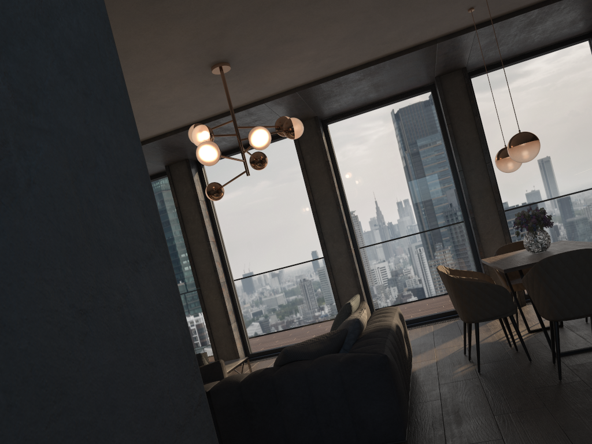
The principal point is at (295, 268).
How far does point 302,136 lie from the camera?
268 inches

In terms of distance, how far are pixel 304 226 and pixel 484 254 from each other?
2.40m

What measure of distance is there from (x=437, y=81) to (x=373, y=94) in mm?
791

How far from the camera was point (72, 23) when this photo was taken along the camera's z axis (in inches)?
26.2

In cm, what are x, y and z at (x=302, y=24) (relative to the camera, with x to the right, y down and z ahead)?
(5, -198, 414)

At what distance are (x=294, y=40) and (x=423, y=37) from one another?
1496mm

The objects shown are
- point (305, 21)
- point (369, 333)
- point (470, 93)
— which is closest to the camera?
point (369, 333)

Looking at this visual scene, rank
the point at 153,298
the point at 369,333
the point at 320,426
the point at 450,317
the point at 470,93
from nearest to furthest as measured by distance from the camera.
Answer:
the point at 153,298 < the point at 320,426 < the point at 369,333 < the point at 470,93 < the point at 450,317

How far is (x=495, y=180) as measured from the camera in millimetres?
6477

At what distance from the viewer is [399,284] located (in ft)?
22.6

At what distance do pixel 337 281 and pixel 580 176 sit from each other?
326 centimetres

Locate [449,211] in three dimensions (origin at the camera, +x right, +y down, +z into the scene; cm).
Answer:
(201, -75, 668)

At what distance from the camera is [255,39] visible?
4.19 meters

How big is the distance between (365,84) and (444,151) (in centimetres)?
149

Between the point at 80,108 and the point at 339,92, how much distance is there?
568 centimetres

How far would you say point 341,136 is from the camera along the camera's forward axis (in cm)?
694

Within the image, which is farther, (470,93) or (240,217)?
(240,217)

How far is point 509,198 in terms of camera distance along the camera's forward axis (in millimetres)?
6490

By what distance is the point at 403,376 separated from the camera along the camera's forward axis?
3.36 m

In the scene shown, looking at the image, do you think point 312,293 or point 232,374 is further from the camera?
point 312,293

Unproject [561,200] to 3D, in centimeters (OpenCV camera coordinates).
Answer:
(330, -84, 635)

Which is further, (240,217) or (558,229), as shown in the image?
(240,217)

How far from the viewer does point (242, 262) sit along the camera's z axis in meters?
7.41
